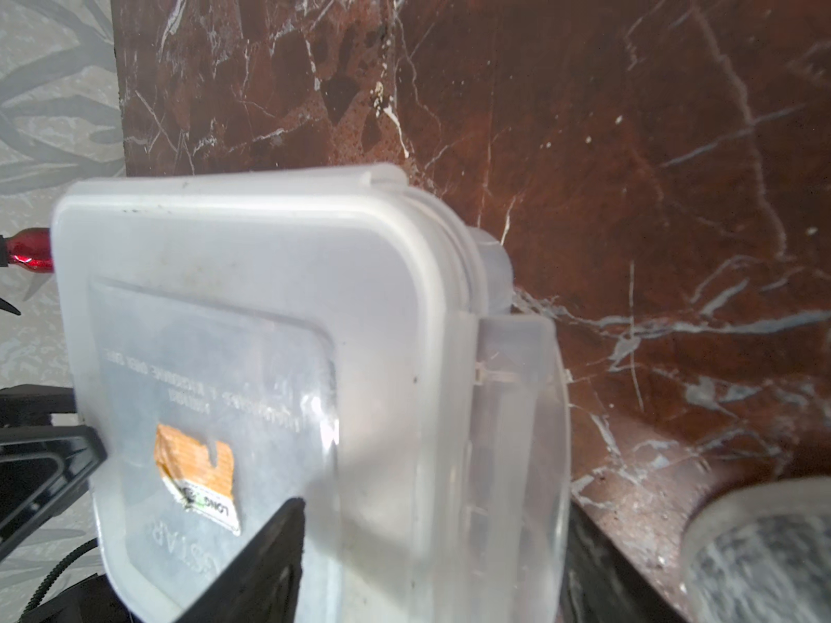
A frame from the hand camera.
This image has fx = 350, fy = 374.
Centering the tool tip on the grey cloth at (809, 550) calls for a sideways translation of 9cm to the right.
